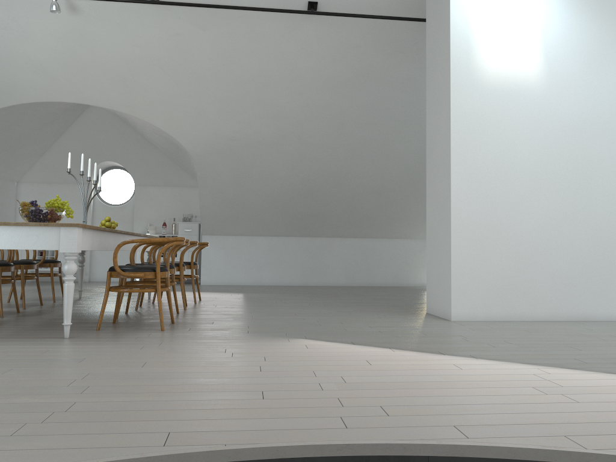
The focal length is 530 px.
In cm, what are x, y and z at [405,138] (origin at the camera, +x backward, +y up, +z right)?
(-826, 119, 151)

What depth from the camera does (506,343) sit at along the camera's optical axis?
3774 mm

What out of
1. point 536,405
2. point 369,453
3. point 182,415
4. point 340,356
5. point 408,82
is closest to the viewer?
point 369,453

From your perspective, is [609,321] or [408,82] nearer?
[609,321]

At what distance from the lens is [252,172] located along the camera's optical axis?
864 cm

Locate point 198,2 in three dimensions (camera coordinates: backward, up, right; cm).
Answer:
(-640, 256, -131)

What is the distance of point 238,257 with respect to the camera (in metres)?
9.86

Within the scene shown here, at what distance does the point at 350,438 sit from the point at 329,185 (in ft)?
24.0

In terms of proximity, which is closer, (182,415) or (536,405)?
(182,415)

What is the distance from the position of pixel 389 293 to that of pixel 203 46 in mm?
4569

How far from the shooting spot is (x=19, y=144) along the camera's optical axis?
8927 mm

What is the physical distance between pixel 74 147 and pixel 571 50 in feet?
26.8

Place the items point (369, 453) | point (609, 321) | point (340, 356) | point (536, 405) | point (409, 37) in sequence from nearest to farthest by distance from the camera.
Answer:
point (369, 453)
point (536, 405)
point (340, 356)
point (609, 321)
point (409, 37)

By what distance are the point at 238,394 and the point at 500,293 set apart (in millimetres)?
3493

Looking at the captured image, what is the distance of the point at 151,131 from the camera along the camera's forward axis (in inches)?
333

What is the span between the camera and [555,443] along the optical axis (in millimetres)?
1765

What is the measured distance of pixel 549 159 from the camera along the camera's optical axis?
17.1 ft

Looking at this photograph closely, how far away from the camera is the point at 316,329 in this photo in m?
4.28

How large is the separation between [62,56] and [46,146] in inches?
126

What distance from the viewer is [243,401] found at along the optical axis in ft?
7.24

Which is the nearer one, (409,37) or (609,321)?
(609,321)

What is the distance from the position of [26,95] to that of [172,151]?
2460 millimetres

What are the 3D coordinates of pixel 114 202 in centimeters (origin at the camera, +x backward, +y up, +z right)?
(-4423, 104, -1604)
